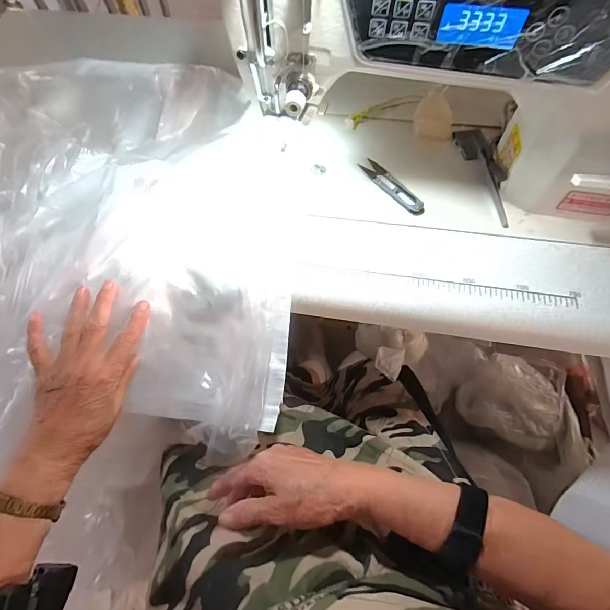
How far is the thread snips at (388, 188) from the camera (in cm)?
43.3
